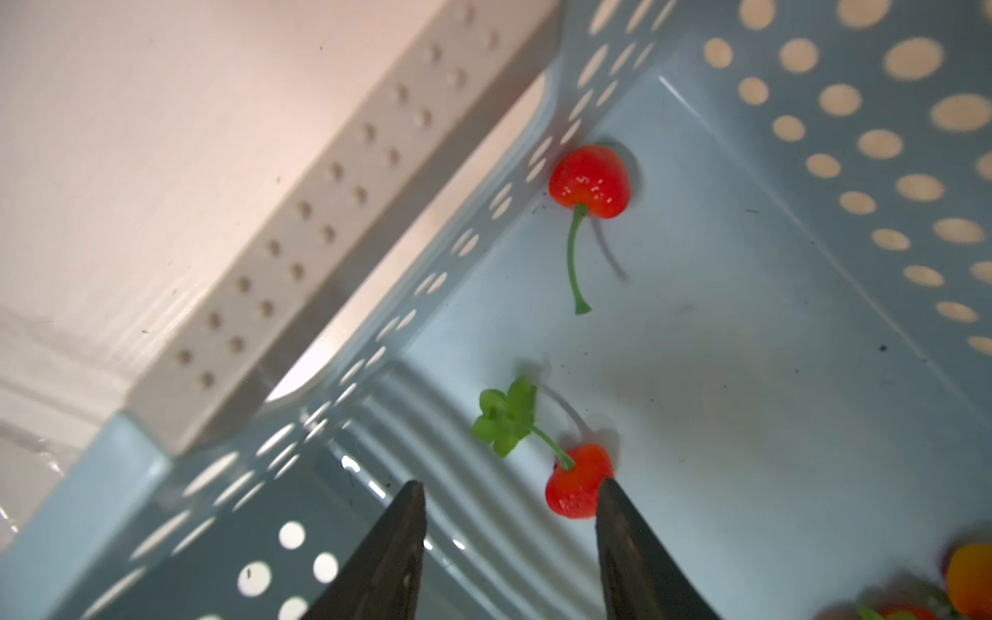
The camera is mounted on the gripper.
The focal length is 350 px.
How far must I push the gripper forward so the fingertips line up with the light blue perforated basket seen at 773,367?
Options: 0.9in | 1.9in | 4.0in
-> 1.9in
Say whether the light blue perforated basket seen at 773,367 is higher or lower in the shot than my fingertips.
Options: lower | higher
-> higher
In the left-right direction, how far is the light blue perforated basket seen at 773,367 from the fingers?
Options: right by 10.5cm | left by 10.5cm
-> right by 10.5cm
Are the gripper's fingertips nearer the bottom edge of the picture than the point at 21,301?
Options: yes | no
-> yes
